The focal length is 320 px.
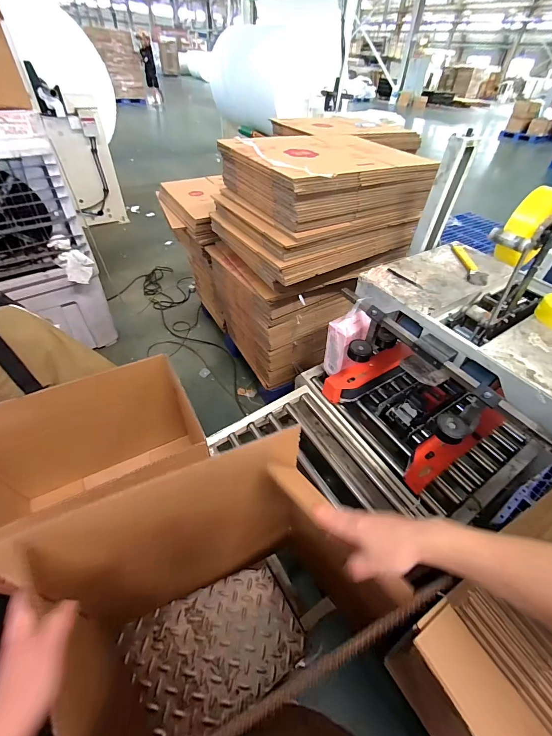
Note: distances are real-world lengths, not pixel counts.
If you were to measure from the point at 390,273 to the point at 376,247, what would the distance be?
26.7 cm

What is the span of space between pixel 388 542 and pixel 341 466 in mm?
753

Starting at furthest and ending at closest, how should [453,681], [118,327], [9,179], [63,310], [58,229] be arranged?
[118,327], [63,310], [58,229], [9,179], [453,681]

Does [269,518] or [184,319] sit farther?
[184,319]

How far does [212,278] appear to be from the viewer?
1769 millimetres

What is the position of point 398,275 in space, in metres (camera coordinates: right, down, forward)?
(0.408, -0.309, 1.026)

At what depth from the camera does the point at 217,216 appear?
1279 mm

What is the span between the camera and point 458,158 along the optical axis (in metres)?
0.958

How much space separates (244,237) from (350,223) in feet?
1.265

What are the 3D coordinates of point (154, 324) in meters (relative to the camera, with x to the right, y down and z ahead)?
(-0.819, -0.307, 2.192)

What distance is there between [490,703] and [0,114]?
2233 millimetres

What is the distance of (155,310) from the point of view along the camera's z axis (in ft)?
7.514

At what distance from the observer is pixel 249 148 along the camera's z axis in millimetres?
1098

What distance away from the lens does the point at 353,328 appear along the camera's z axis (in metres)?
1.012

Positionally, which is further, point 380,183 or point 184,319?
point 184,319

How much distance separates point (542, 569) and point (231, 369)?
1766 millimetres

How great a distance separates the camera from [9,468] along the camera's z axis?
859 mm

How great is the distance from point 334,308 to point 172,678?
4.129ft

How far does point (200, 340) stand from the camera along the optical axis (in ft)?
6.937

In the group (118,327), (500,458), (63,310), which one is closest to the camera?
(500,458)

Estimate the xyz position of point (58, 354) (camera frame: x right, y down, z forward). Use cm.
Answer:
(-46.8, -3.3, 70.6)

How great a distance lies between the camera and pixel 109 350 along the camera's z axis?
198.3 centimetres
